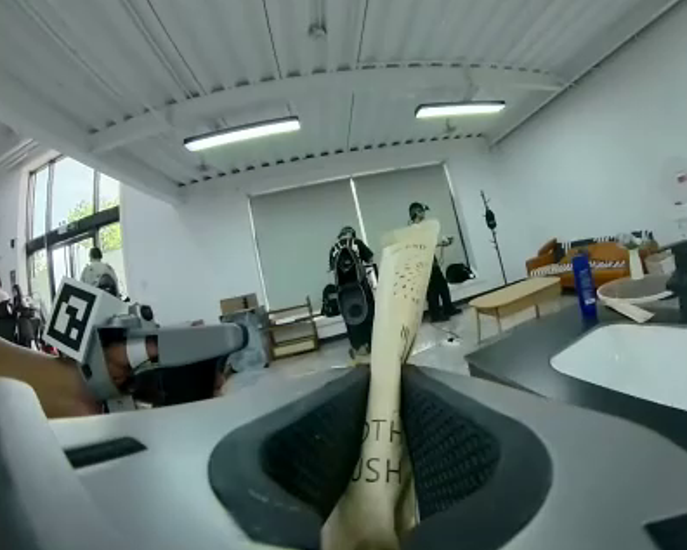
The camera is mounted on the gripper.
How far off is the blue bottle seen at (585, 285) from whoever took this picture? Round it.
0.6 metres
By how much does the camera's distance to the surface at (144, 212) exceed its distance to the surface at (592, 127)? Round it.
2.0 metres
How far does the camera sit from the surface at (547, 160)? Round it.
3.0 metres
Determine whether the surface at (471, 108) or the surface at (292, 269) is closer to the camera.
the surface at (471, 108)
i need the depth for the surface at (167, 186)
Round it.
3.6 metres
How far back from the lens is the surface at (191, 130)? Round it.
2.6 metres
